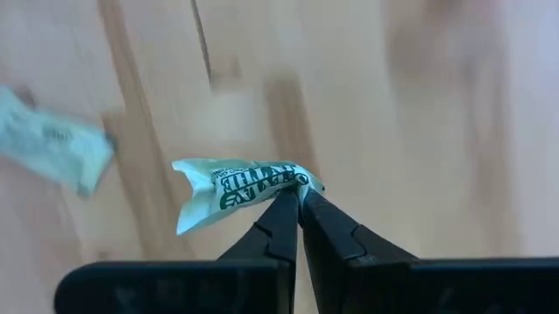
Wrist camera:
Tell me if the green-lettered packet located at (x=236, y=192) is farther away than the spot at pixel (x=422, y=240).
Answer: No
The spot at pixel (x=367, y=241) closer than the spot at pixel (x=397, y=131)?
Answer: Yes
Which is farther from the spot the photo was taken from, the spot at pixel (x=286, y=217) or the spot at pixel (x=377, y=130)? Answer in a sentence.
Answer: The more distant is the spot at pixel (x=377, y=130).
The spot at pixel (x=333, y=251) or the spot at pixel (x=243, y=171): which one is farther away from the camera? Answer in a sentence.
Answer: My answer is the spot at pixel (x=243, y=171).
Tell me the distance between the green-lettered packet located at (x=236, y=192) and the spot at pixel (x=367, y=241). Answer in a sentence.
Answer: They're about 0.047 m apart.
